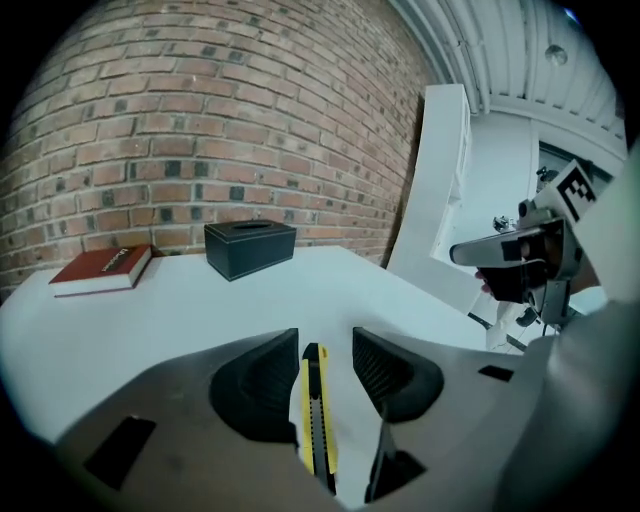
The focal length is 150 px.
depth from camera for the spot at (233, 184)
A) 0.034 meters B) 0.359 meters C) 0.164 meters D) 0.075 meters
B) 0.359 meters
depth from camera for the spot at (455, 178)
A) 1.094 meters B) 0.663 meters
B) 0.663 meters
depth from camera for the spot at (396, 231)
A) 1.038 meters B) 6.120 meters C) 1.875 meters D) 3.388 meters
A) 1.038 meters
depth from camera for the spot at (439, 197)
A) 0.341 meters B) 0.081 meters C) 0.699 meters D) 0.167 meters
C) 0.699 meters
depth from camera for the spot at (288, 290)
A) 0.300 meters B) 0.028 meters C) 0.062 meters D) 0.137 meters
A) 0.300 meters
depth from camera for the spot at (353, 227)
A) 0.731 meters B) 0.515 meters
A) 0.731 meters
